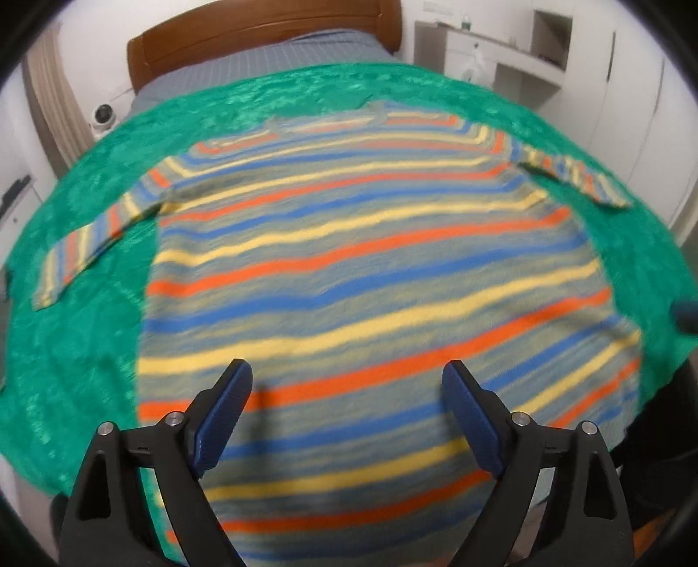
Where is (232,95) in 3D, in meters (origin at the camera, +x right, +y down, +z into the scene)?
(-0.311, -0.534, 0.552)

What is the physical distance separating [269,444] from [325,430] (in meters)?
0.029

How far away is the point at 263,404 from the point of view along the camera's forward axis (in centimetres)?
12.5

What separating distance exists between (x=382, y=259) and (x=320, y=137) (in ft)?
0.711

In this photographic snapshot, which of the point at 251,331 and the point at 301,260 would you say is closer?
the point at 251,331

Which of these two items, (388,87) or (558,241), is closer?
(558,241)

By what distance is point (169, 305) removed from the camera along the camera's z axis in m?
0.152

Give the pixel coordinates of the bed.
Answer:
[271,57]

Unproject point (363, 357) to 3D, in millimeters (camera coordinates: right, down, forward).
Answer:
(9, 36, 137)

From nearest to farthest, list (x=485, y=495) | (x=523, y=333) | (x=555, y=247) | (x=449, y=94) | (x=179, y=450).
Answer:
(x=179, y=450), (x=485, y=495), (x=523, y=333), (x=555, y=247), (x=449, y=94)

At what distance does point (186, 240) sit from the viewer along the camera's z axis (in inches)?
7.27

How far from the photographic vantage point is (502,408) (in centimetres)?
7.4

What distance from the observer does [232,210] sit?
210 mm

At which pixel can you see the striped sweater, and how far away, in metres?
(371,271), 0.166 metres

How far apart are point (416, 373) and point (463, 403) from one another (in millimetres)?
44

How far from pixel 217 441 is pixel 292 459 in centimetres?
5.4

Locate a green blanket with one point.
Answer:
(87,305)

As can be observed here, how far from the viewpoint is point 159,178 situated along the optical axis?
26.9 centimetres

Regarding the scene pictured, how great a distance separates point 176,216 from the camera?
20.5cm

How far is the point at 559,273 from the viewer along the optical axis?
159mm
